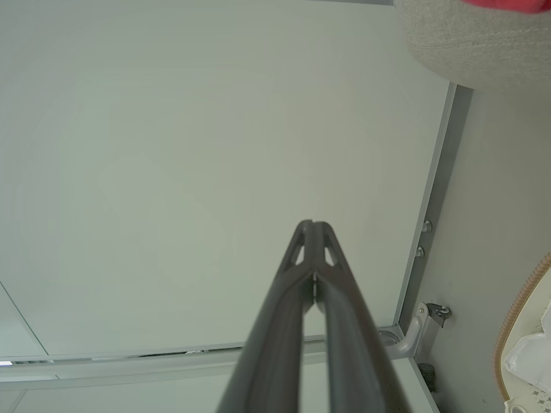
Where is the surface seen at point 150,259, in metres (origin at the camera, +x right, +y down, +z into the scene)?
(-0.333, 0.143, 0.790)

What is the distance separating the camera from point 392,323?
960 millimetres

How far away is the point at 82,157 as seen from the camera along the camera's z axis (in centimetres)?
65.6

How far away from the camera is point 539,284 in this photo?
335 millimetres

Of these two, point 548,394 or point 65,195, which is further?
point 65,195

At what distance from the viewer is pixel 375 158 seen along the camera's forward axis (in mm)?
680

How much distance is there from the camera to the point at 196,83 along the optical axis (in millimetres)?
597

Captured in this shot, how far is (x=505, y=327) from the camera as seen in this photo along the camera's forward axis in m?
0.38

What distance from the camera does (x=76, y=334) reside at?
0.91m

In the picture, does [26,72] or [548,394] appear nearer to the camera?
[548,394]

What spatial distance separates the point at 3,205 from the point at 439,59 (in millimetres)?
927

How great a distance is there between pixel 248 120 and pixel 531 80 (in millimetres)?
520

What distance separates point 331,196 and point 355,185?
0.07 metres

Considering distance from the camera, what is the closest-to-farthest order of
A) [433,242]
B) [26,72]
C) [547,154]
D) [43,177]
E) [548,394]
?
[548,394]
[547,154]
[26,72]
[43,177]
[433,242]

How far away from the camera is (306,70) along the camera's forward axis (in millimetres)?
590

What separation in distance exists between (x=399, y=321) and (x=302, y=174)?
728mm

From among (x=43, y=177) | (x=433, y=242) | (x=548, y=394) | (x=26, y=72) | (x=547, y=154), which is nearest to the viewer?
(x=548, y=394)

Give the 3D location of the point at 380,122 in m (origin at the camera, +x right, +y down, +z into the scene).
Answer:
(0.247, -0.198, 0.640)

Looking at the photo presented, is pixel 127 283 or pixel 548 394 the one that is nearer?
pixel 548 394

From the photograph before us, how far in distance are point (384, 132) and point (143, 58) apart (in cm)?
53.9

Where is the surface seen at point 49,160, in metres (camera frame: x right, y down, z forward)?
(-0.499, -0.101, 0.657)

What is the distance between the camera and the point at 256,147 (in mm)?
662

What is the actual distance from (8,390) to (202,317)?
62.2 centimetres
